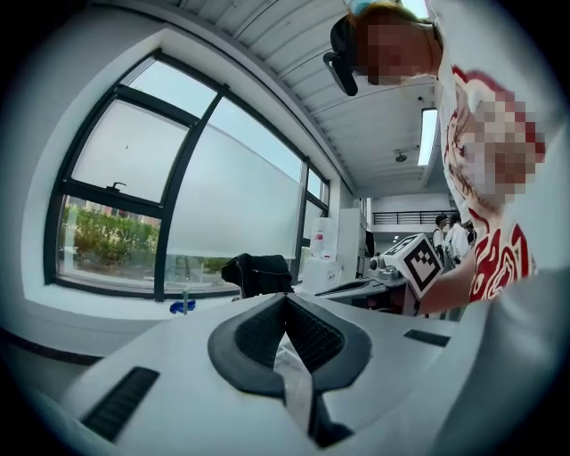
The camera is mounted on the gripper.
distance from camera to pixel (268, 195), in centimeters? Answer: 171
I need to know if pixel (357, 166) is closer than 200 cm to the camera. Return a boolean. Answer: False
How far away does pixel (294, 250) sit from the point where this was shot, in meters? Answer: 2.07
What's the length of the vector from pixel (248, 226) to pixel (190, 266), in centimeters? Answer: 72
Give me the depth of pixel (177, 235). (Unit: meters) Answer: 0.93
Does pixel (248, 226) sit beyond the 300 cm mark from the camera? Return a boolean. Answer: False
